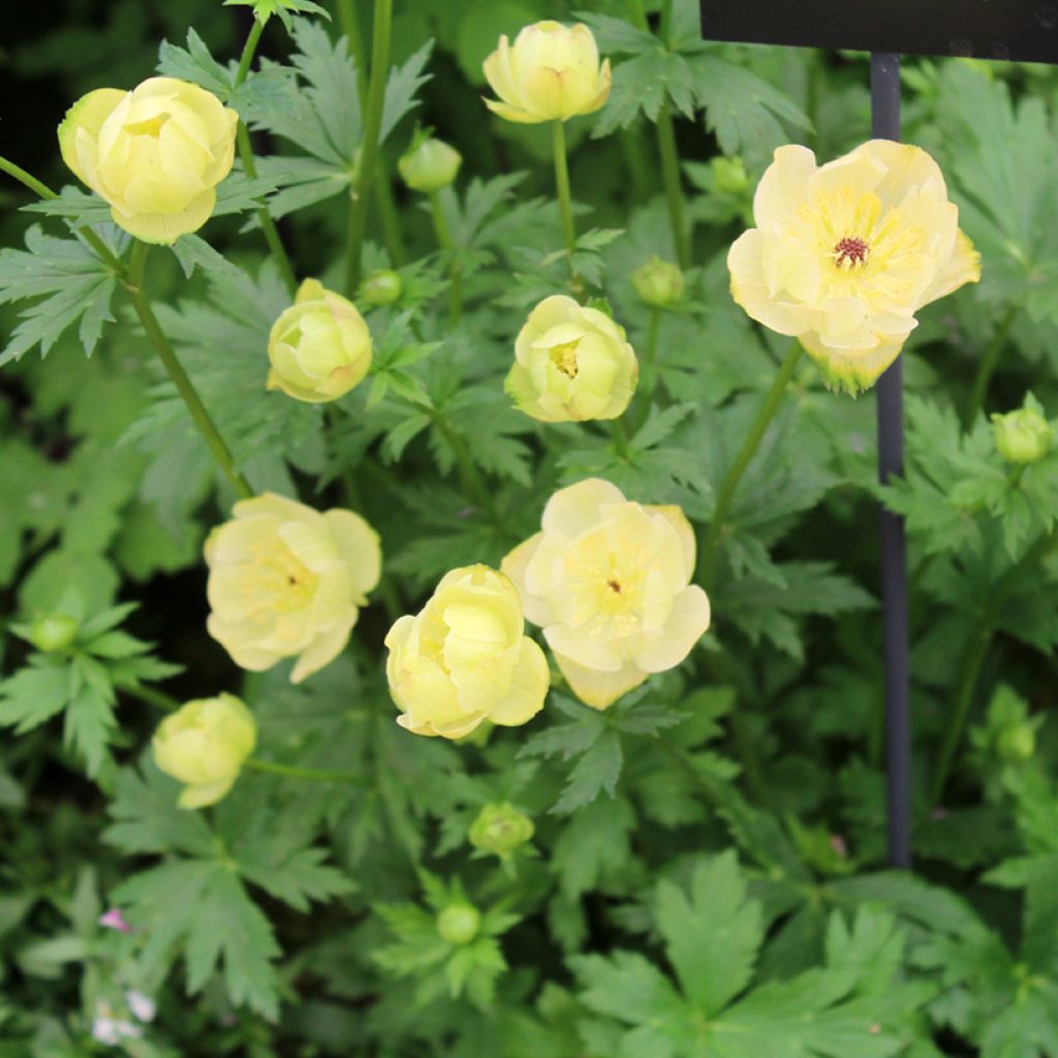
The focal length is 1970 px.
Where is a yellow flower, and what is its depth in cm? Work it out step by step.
Position in the image: (850, 254)
Opposite edges: (779, 333), (935, 163)
Span in the image = √((935 − 779)² + (333 − 163)²) = 231 px
True span ≈ 5.2 cm
Distance = focal length × true span ÷ span in the image = 1970 × 5.2 ÷ 231 = 44.3 cm
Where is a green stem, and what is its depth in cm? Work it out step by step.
Position in the image: (182, 376)
Opposite edges: (133, 247), (244, 498)
Span in the image = √((244 − 133)² + (498 − 247)²) = 274 px
True span ≈ 7.0 cm
Distance = focal length × true span ÷ span in the image = 1970 × 7.0 ÷ 274 = 50.3 cm
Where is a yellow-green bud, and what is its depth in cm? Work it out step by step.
Position in the image: (206, 747)
Opposite edges: (178, 802), (232, 695)
Span in the image = √((232 − 178)² + (802 − 695)²) = 120 px
True span ≈ 3.3 cm
Distance = focal length × true span ÷ span in the image = 1970 × 3.3 ÷ 120 = 54.2 cm
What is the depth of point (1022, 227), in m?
0.611
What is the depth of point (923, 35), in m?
0.471
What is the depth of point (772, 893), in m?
0.605
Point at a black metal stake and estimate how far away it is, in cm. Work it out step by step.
Position in the image: (896, 528)
Opposite edges: (883, 52), (902, 865)
Span in the image = √((902 − 883)² + (865 − 52)²) = 813 px
True span ≈ 22.6 cm
Distance = focal length × true span ÷ span in the image = 1970 × 22.6 ÷ 813 = 54.8 cm
